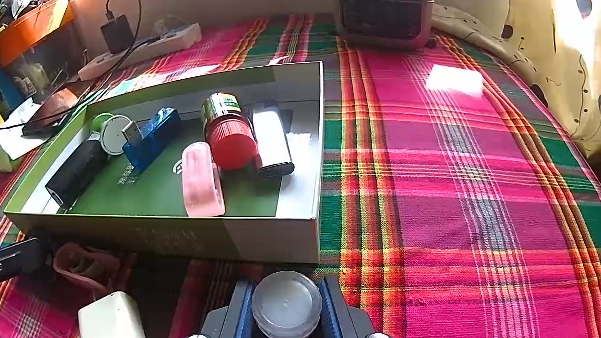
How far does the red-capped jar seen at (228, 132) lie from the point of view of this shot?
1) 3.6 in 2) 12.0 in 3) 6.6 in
3) 6.6 in
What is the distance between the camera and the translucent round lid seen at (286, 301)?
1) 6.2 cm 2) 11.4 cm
2) 11.4 cm
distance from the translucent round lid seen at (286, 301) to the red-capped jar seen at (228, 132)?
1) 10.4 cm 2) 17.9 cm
1) 10.4 cm
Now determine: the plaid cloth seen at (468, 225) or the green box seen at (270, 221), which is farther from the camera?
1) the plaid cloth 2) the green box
1) the plaid cloth
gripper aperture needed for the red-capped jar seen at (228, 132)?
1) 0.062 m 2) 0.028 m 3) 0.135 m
2) 0.028 m
